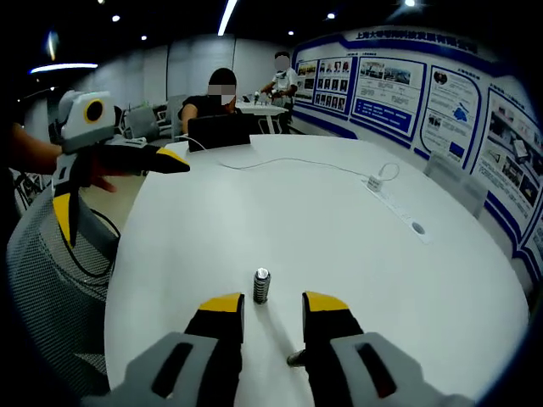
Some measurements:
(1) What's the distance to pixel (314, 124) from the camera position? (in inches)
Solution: The depth is 136.1 in.
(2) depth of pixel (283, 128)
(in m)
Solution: Roughly 2.461 m from the viewpoint.
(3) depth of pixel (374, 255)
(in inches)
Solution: Maybe 9.9 in.
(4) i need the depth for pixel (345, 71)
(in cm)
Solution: Close to 213.4 cm.
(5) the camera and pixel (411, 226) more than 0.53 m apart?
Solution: no
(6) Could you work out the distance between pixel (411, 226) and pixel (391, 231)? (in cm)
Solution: Approximately 8.2 cm.
